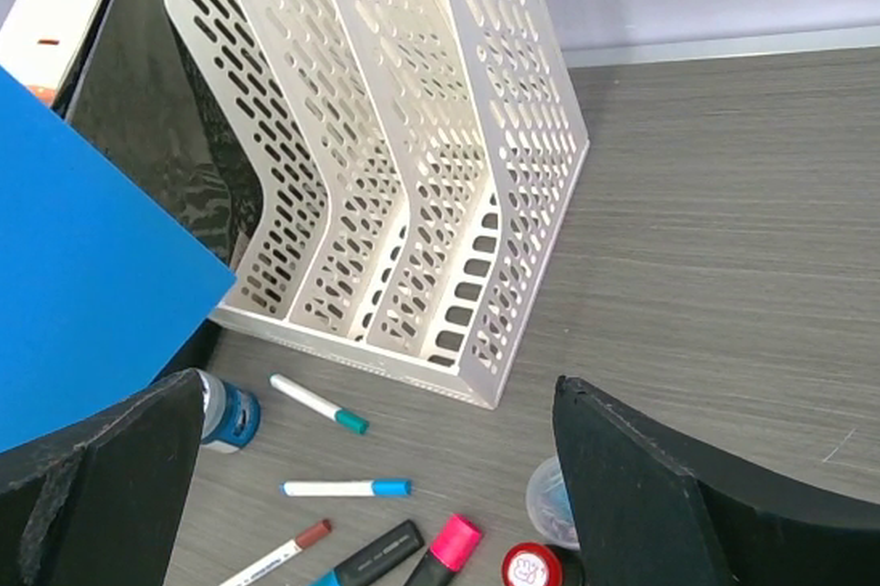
Turned upside down, would this picture show the red-lidded bottle at pixel (545, 575) on the gripper's right? no
In pixel coordinates where y counts downward from the top row, which of the red-lidded bottle at pixel (545, 575) or the blue folder at pixel (34, 286) has the smaller y value? the blue folder
If the picture loses rows of pixels from its bottom, does the blue folder at pixel (34, 286) outlast the red-lidded bottle at pixel (545, 575)? yes
If the arm on the image's right takes whichever of the two is further right, which does it take, the red-lidded bottle at pixel (545, 575) or the blue folder at pixel (34, 286)? the red-lidded bottle
If something is placed just right of the pink highlighter at pixel (452, 548) in the picture, is it on the side of the pink highlighter at pixel (452, 548) that faces the blue folder at pixel (34, 286)? no
If the gripper's shell got scuffed by the pink highlighter at pixel (452, 548), which side, right or left in the camera's view, would the scuff least likely be on? left
